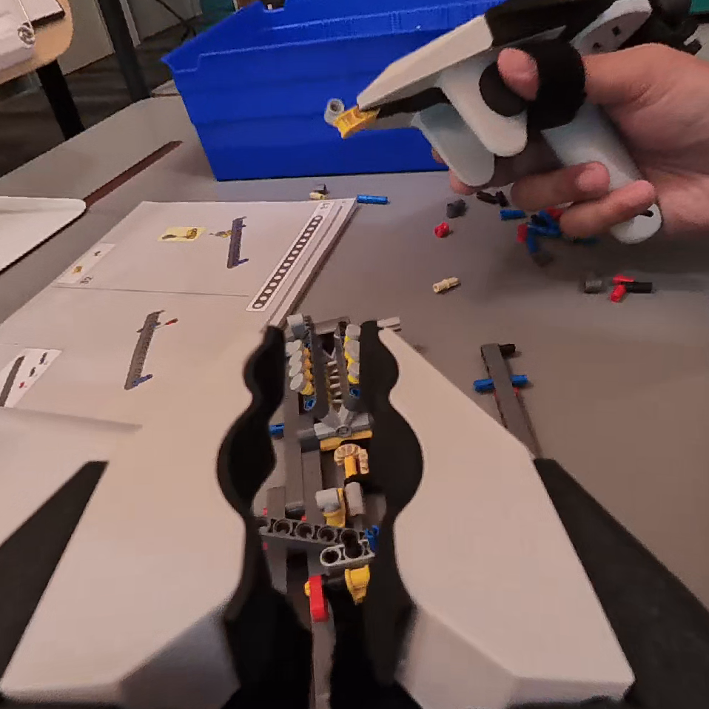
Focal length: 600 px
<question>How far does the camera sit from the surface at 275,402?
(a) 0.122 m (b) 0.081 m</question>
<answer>(a)</answer>
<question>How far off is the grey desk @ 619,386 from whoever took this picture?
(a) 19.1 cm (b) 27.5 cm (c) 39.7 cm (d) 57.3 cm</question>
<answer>(b)</answer>
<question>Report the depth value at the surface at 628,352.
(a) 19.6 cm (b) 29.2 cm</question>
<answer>(b)</answer>
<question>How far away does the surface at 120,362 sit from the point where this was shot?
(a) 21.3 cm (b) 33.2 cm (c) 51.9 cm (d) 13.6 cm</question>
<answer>(b)</answer>
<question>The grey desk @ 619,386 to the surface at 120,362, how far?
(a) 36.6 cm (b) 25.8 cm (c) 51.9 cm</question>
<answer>(b)</answer>
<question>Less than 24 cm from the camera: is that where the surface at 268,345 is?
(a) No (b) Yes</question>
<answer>(b)</answer>
